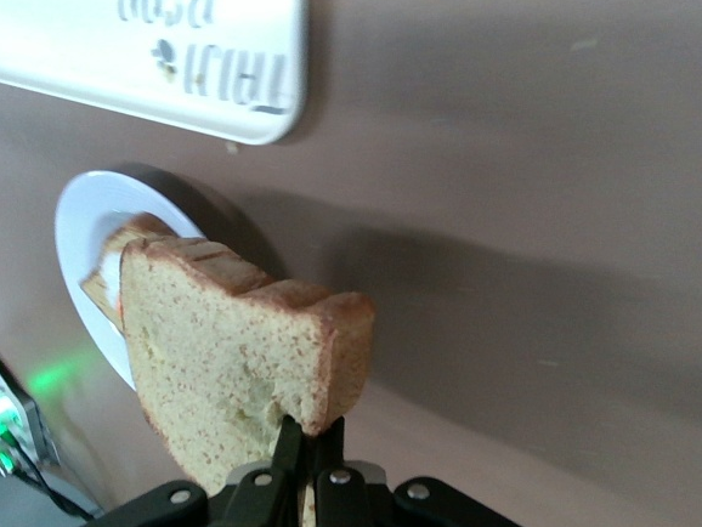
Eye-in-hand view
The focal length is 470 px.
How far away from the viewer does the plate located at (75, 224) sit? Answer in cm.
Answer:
~35.5 centimetres.
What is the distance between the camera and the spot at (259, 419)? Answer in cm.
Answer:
~16.3 centimetres.
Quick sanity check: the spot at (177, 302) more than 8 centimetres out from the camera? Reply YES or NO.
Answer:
YES.
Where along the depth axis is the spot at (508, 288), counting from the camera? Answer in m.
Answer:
~0.230 metres.
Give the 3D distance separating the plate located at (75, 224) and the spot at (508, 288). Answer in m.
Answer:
~0.316 metres.
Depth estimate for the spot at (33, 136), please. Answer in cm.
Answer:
~40.2 centimetres.
